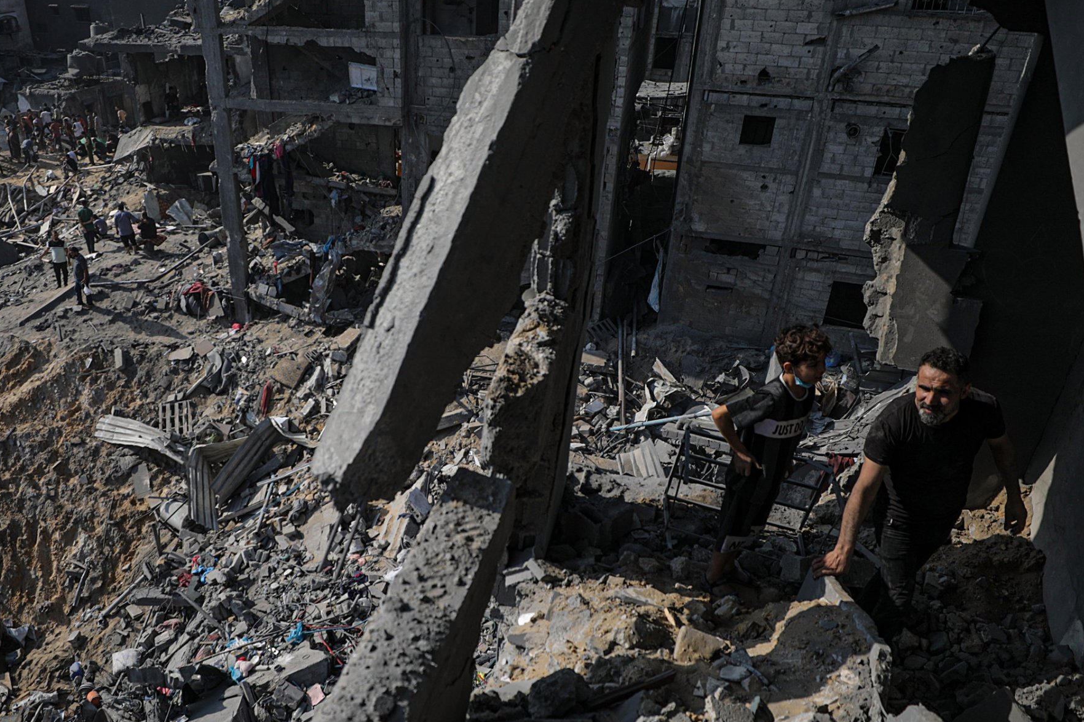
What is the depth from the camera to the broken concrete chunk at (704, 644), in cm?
437.9
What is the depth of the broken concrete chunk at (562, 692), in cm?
413.3
